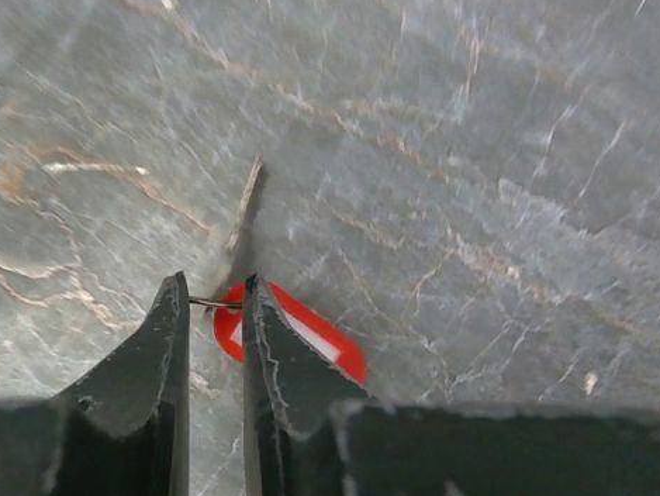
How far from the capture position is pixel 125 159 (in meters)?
0.181

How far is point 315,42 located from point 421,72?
3.3 cm

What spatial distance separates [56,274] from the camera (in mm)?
176

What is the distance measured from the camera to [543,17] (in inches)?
7.63

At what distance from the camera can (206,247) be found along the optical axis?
0.180 meters

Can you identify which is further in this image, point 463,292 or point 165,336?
point 463,292

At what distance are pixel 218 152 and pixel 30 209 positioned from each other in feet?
0.204

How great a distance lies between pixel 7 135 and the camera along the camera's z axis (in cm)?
18.0

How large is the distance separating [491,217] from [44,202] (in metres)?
0.135

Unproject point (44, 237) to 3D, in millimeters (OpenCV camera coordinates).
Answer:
(-88, -3, 177)

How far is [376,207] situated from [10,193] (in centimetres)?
11.4

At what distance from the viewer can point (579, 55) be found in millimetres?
193

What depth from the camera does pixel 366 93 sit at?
0.188 meters

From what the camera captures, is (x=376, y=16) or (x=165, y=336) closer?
(x=165, y=336)

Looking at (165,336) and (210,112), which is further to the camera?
(210,112)

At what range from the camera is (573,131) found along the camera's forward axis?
0.190 m

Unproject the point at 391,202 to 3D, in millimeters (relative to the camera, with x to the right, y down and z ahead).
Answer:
(17, -14, 185)

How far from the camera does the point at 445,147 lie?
187 millimetres

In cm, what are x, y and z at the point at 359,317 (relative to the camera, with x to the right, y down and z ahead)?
(0.8, 2.0, 18.0)

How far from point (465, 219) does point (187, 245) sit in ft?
0.268

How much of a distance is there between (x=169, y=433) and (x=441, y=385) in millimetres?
119
